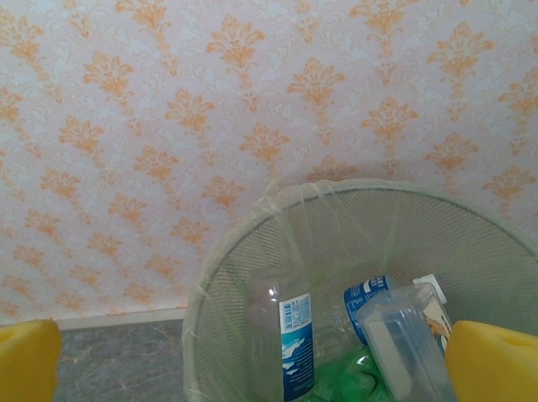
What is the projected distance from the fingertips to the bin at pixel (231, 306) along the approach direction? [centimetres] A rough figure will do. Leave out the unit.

20

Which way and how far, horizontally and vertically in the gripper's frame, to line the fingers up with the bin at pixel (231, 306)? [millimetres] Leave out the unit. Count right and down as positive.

(-20, 169)

